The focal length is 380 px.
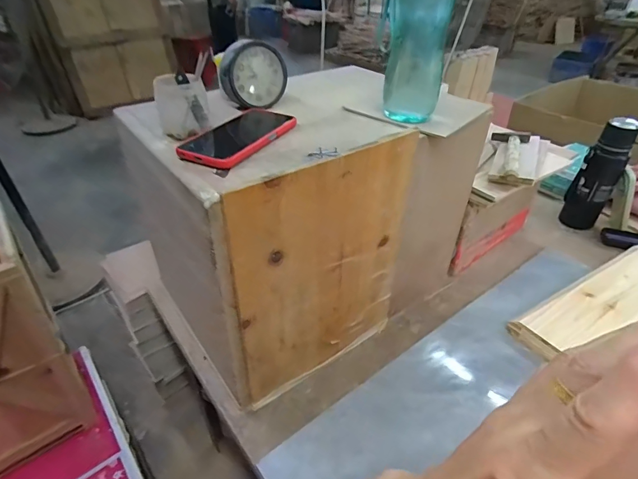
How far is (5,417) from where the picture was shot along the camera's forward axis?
67.0cm

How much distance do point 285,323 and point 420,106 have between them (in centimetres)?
35.3

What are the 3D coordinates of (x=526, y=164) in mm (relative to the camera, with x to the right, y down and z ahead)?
(380, -137, 706)

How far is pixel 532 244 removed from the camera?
90.9 cm

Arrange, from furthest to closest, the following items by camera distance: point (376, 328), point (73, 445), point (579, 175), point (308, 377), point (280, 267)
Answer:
point (579, 175), point (73, 445), point (376, 328), point (308, 377), point (280, 267)

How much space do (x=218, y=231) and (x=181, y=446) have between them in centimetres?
106.8

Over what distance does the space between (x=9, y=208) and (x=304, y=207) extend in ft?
4.80

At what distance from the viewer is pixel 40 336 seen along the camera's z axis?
0.64 metres

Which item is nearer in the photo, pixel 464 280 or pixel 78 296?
pixel 464 280

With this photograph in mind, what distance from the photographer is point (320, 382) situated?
0.63 meters

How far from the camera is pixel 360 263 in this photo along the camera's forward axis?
572mm

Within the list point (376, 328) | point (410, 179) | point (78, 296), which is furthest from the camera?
point (78, 296)

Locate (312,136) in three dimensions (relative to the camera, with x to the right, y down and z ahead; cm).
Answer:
(-0.9, -13.7, 51.2)

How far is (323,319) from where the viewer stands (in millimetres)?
583

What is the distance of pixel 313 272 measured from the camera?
0.51 metres

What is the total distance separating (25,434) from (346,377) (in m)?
0.61

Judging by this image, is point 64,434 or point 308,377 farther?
point 64,434

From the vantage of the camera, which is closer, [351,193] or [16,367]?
[351,193]

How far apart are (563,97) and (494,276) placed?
1356 mm

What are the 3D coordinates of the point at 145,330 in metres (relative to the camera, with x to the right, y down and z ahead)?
(-0.422, 0.220, 0.934)

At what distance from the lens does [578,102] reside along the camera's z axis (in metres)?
1.68

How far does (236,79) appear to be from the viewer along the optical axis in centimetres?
55.3

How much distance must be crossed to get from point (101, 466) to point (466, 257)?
85.1 cm
